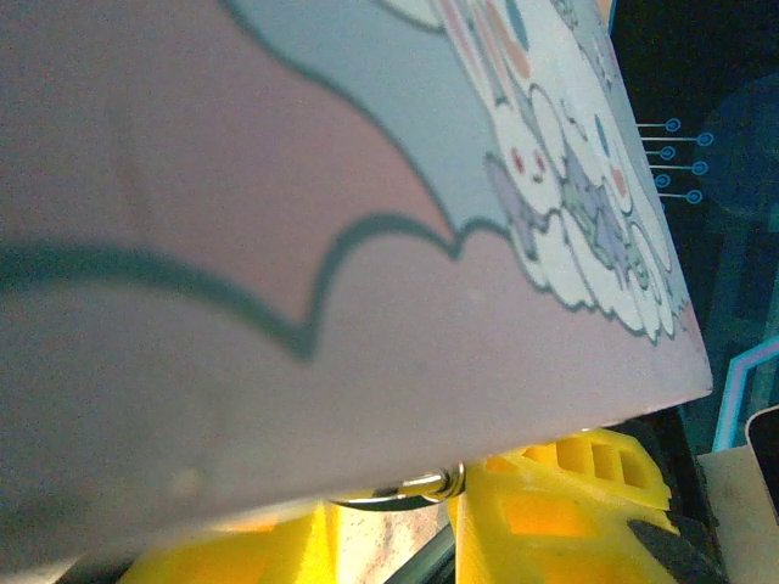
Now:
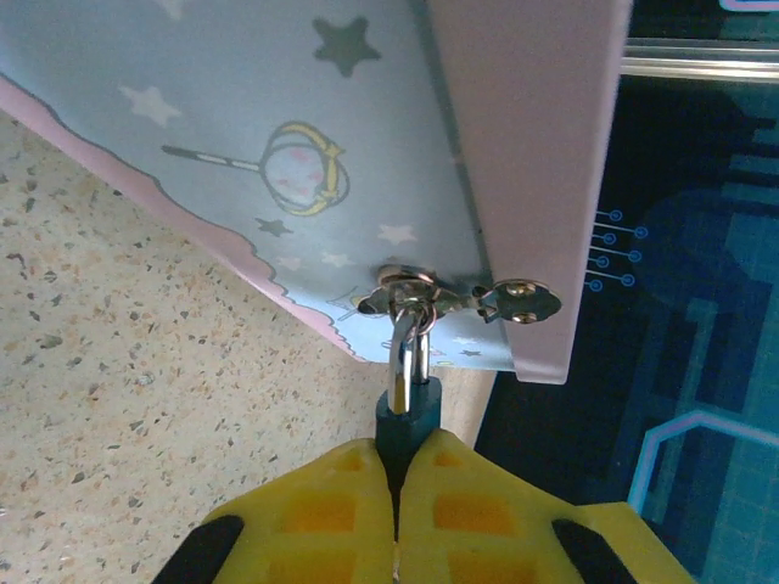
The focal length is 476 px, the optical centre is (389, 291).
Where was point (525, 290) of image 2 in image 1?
moved
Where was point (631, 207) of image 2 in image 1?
[689, 112]
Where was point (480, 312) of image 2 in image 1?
hidden
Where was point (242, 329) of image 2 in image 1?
hidden
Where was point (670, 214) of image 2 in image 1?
[738, 112]
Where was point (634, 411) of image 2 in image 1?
[715, 340]
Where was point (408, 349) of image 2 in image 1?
moved
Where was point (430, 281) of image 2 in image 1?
moved
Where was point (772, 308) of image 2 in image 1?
out of view
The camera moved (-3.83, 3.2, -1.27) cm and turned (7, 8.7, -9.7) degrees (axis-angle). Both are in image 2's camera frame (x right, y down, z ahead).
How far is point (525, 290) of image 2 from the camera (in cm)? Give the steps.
Same point in image 1: it moved, so can't triangulate
Estimated depth ≈ 8.5 cm
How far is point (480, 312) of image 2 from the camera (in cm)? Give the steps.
Same point in image 1: hidden, so can't triangulate
Estimated depth ≈ 9.7 cm
